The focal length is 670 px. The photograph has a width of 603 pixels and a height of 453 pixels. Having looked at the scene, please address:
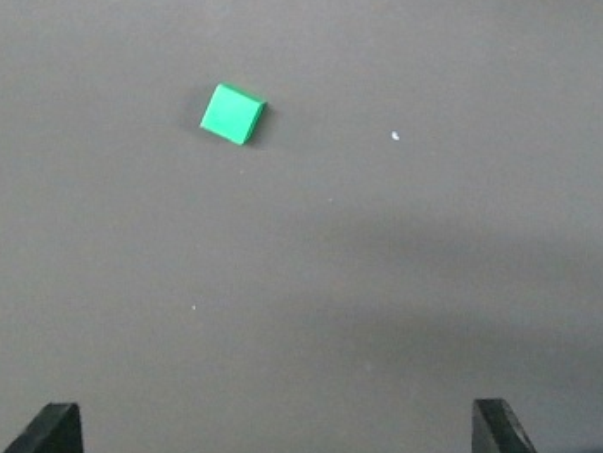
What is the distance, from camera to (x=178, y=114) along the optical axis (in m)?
0.547

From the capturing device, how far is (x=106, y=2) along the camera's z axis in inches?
20.84

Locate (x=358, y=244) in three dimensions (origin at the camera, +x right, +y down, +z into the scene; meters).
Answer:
(0.048, 0.015, 0.562)

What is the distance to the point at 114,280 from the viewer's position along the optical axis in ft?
1.926

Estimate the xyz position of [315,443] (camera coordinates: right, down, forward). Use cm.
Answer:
(1.3, 19.4, 61.0)

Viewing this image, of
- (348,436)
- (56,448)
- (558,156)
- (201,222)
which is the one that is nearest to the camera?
(56,448)

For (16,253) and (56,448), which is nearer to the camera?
(56,448)

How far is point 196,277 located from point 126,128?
138 millimetres

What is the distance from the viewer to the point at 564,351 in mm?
570

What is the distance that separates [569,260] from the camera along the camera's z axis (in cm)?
55.0

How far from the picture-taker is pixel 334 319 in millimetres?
579

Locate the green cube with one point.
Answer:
(232, 113)

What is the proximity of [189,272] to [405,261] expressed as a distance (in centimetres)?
18.4

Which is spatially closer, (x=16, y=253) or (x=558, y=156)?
(x=558, y=156)

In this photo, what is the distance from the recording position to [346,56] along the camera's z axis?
0.525m

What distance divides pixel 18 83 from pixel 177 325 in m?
0.242

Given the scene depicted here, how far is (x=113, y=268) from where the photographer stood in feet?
1.917

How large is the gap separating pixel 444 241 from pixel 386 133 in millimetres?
102
